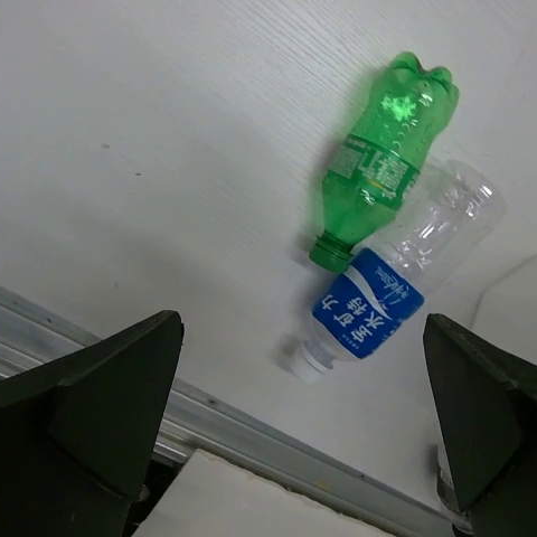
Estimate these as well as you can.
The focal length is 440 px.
Prompt: Suppose the green bottle at (373, 172) gets towed away from the blue-labelled bottle at (454, 207). Which side of the green bottle at (373, 172) is at the back, right or left? Format: JSON
Response: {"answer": "right"}

Prompt: If the green bottle at (373, 172) and the blue-labelled bottle at (454, 207) traded places in a tray, with the green bottle at (373, 172) moving to where the blue-labelled bottle at (454, 207) is, which way in the image would the green bottle at (373, 172) move, right or left? Format: JSON
Response: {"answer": "right"}

